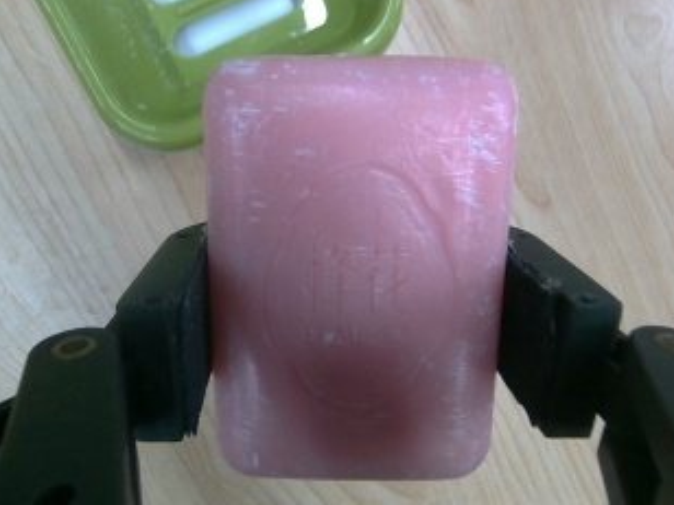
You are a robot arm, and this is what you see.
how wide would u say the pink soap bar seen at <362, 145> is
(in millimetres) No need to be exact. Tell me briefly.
Maybe 50 millimetres.

